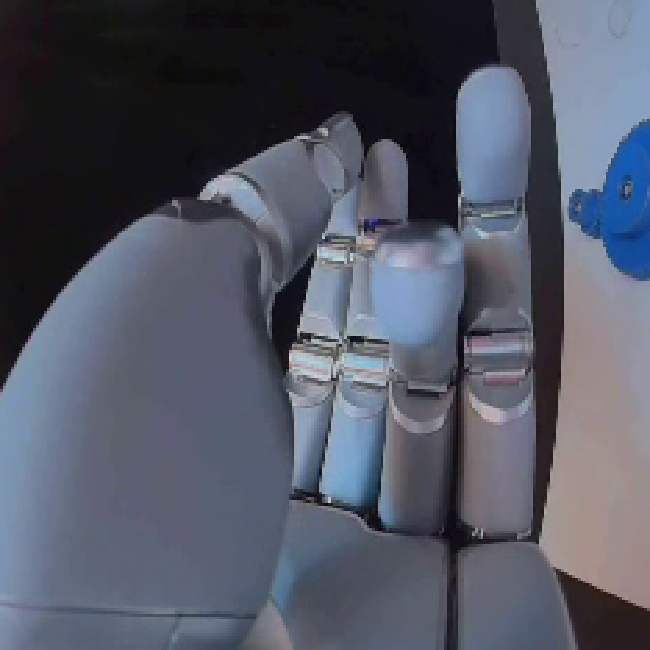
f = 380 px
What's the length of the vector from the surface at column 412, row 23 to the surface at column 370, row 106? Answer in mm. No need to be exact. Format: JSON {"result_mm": 203}
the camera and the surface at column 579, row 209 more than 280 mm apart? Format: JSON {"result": false}
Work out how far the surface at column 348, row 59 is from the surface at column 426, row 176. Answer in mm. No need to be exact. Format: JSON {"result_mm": 234}
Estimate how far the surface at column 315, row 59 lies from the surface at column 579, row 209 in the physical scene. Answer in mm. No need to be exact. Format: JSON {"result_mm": 589}
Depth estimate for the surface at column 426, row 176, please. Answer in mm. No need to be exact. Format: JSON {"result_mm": 616}
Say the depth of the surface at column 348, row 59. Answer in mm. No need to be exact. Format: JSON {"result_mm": 643}
